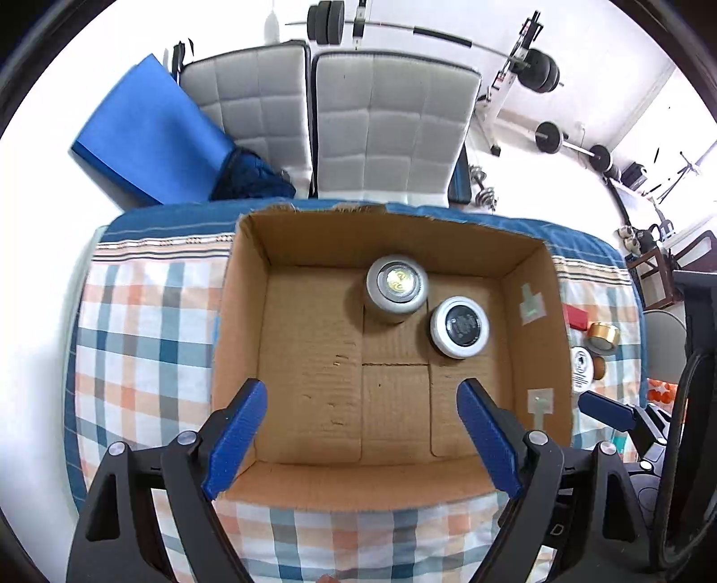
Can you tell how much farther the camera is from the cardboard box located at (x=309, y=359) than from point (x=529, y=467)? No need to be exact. The cardboard box located at (x=309, y=359) sits 24 cm further back.
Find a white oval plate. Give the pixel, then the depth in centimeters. I don't see any white oval plate in this image.
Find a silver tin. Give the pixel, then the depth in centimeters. (x=397, y=287), 29 cm
